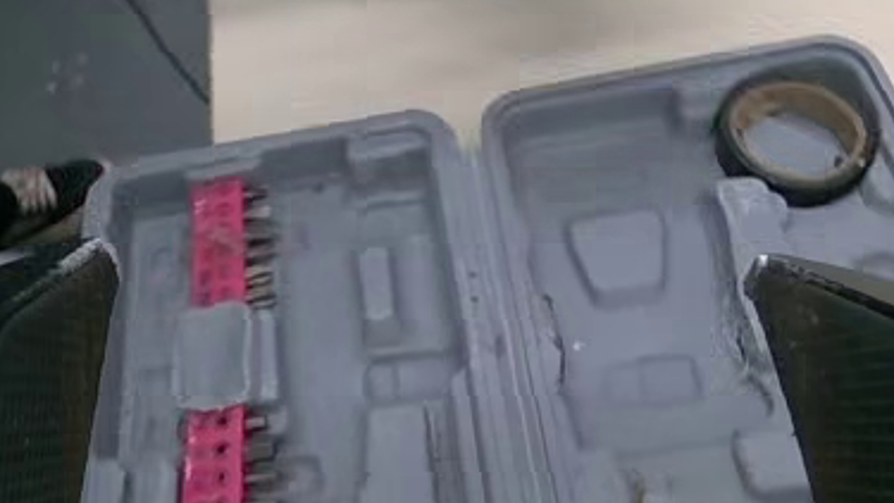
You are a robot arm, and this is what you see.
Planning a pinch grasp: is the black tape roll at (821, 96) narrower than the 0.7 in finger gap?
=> No
